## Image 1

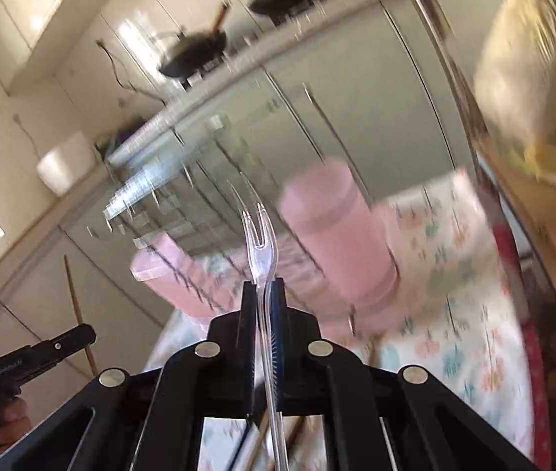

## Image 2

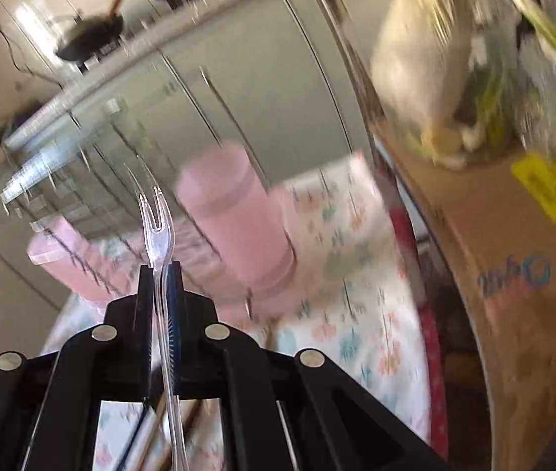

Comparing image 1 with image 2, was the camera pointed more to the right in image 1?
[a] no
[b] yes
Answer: a
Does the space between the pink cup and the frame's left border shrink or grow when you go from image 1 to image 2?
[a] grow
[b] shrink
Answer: b
